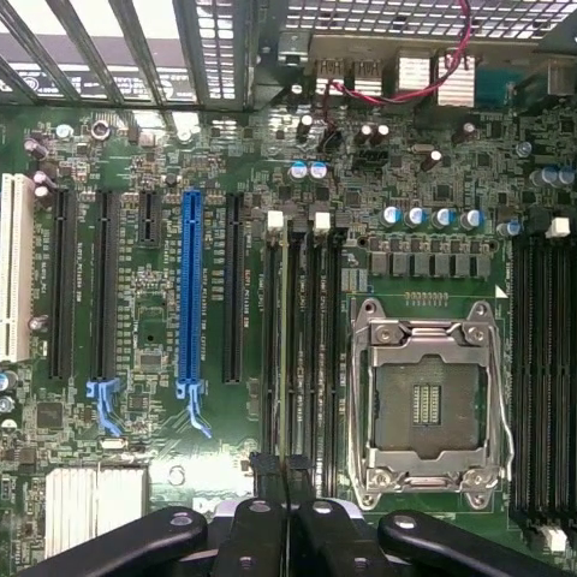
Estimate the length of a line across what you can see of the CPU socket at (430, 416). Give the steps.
Physical size: about 8.3 cm
Endpoints: (430, 320), (430, 491)
Size in the image = 491 - 320 = 171 px
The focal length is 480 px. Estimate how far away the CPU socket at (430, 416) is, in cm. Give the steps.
Distance = focal length * physical size / size in the image = 480 * 8.3 / 171 = 23.3 cm
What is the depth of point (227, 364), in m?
0.228
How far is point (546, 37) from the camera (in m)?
0.201
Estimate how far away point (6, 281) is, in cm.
21.5
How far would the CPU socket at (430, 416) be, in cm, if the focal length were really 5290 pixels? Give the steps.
Distance = focal length * physical size / size in the image = 5290 * 8.3 / 171 = 256.8 cm
